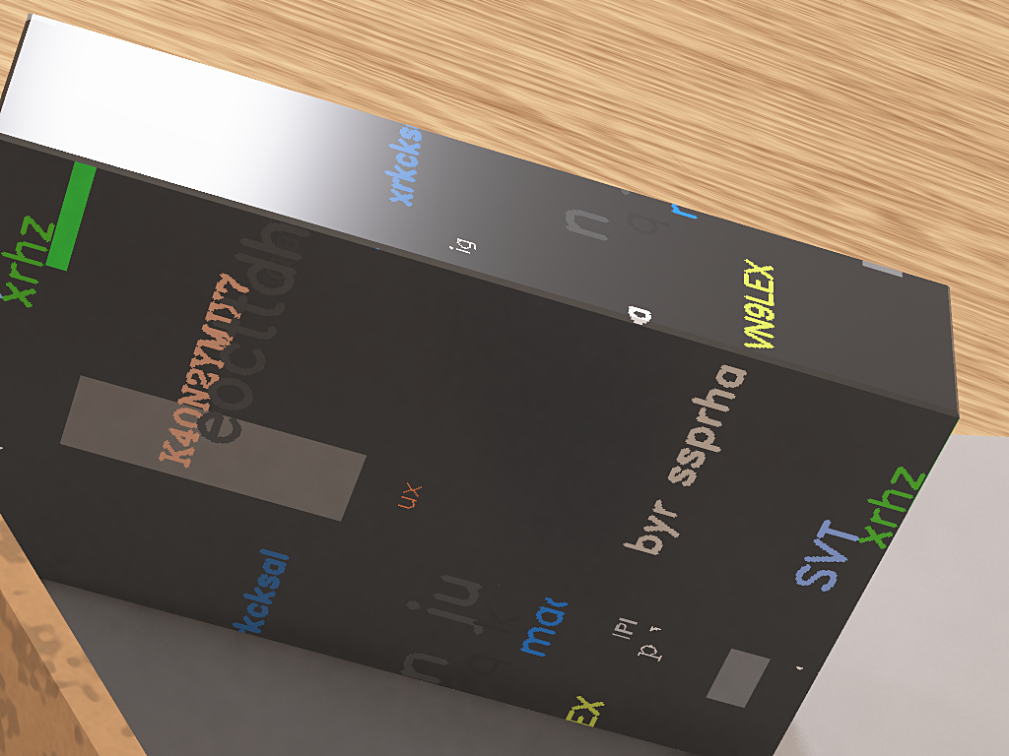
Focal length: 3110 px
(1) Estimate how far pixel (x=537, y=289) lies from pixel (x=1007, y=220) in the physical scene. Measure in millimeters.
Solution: ~1685 millimetres.
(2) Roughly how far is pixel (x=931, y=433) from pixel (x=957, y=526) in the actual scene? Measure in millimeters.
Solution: ~139 millimetres.
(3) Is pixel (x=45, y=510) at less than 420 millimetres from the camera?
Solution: No.
